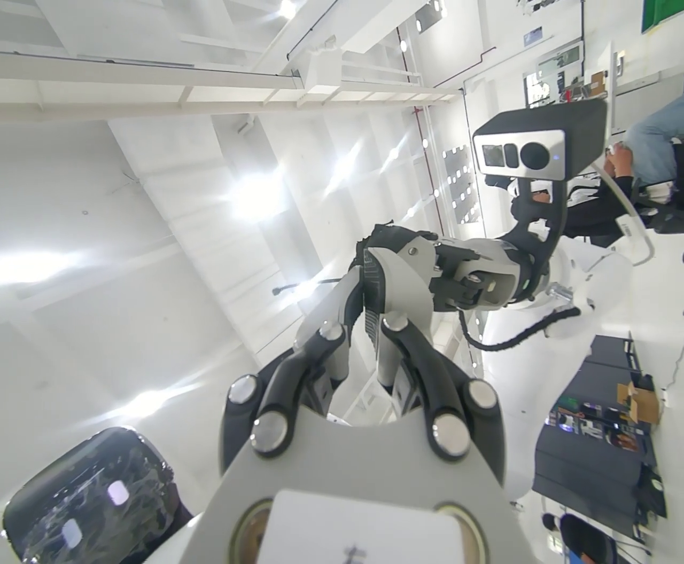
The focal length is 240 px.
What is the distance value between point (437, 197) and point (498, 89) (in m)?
2.842

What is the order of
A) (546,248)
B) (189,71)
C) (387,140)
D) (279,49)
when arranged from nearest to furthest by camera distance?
(546,248)
(189,71)
(279,49)
(387,140)

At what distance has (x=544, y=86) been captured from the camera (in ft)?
17.296

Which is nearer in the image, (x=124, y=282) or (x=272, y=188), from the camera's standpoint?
(x=124, y=282)

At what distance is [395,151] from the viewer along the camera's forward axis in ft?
20.644

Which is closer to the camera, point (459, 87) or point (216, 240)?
point (216, 240)

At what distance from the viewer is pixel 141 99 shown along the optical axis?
3435mm

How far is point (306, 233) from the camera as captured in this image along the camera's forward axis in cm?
509.0

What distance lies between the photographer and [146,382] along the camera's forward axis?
11.631 ft

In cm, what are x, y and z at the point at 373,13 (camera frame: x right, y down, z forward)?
(18.6, -413.7, 394.2)

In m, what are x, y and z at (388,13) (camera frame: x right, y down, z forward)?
(0.444, -4.245, 4.045)

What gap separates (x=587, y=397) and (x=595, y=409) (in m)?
0.251

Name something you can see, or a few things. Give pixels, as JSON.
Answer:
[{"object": "zip tie", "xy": [306, 284]}]

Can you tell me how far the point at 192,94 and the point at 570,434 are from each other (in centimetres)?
815.7

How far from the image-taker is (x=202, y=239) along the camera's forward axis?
4.140m

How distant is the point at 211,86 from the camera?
12.045 feet

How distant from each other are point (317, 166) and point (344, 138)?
1039mm

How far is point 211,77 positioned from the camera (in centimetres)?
365.2
